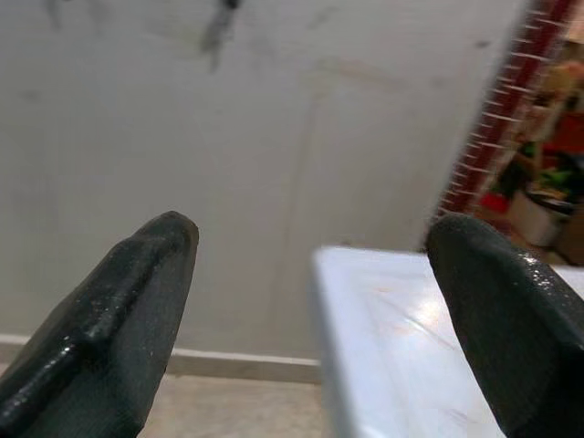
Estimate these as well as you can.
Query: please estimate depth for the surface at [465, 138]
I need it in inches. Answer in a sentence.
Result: The surface at [465, 138] sits 29.5 inches from the camera.
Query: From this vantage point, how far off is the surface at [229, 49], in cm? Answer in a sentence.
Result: The depth of the surface at [229, 49] is 61.1 centimeters.
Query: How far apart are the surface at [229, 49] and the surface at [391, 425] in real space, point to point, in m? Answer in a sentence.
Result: In the real scene, the surface at [229, 49] and the surface at [391, 425] are separated by 0.582 meters, point to point.
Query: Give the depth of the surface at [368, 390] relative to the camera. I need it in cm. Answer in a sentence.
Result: From the lens, the surface at [368, 390] is about 21.5 centimeters away.
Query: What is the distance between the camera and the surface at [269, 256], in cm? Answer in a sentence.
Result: The surface at [269, 256] sits 82.6 centimeters from the camera.
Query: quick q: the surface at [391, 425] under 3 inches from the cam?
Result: no
